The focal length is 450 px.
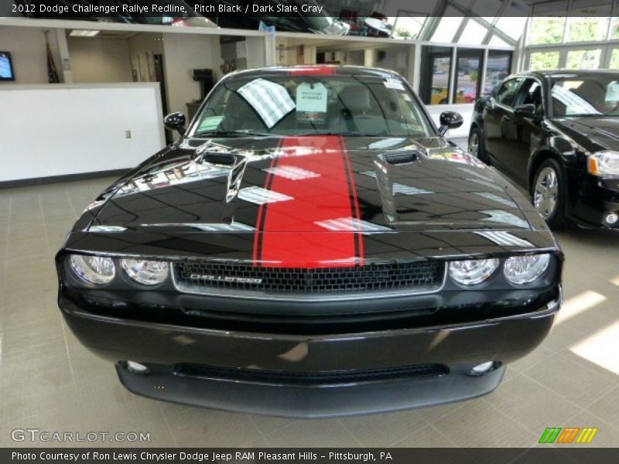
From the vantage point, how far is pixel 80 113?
585 centimetres

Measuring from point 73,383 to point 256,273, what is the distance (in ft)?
3.89

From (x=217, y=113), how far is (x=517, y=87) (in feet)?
11.2

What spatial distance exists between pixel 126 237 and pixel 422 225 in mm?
838

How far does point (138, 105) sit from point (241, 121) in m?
4.58

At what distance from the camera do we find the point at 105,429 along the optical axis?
1620 mm

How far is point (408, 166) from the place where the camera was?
172cm

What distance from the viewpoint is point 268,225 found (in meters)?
1.25

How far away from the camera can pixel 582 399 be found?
1754 mm

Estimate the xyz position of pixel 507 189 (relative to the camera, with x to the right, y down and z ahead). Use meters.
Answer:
(0.71, -0.15, 1.59)

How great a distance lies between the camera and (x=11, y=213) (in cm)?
449

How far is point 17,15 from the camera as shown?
5238 millimetres

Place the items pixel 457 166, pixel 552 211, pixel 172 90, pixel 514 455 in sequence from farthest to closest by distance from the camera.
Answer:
1. pixel 172 90
2. pixel 552 211
3. pixel 457 166
4. pixel 514 455

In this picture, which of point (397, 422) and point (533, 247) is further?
point (397, 422)

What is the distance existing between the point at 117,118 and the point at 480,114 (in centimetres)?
471

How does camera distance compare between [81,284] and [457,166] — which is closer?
[81,284]

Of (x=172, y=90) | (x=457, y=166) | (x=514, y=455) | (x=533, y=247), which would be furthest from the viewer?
(x=172, y=90)

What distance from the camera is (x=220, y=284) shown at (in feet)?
4.06

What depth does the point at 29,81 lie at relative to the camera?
7.18m

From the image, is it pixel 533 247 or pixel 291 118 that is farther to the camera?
pixel 291 118

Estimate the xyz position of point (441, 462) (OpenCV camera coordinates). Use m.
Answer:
(0.44, 0.76, 1.47)

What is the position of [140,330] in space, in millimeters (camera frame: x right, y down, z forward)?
(-466, 272, 1228)

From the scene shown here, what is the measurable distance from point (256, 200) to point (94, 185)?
4978mm
